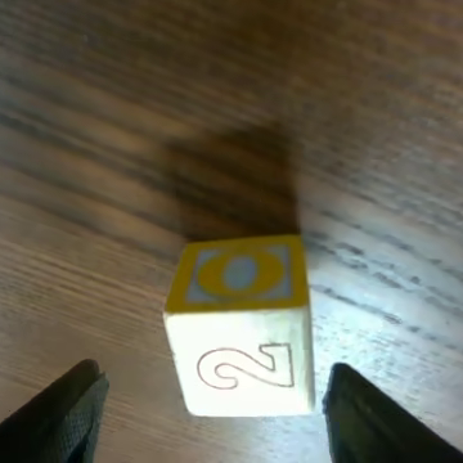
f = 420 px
length (the plain-looking pale block at (237, 309)) (cm): 4
lens-to-plain-looking pale block at (237, 309) distance (cm): 8
the plain-looking pale block at (237, 309) aperture needed (cm): 3
